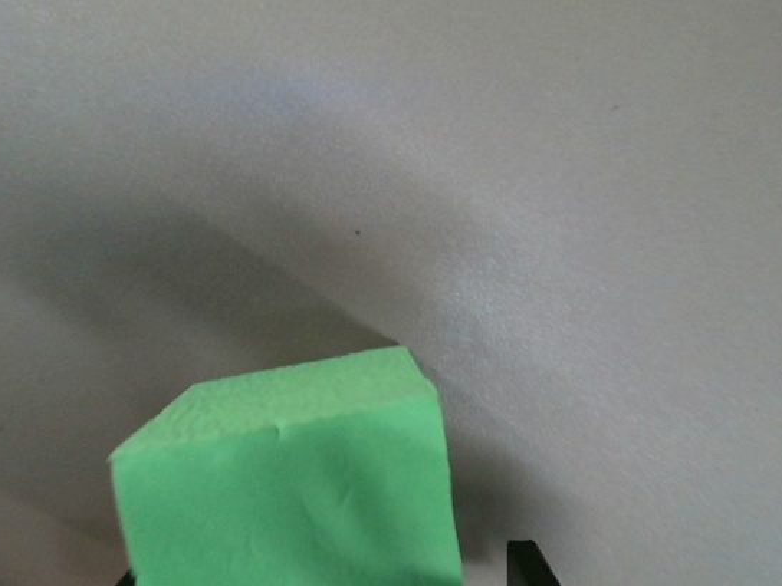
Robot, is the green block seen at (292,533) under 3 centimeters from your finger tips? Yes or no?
No.
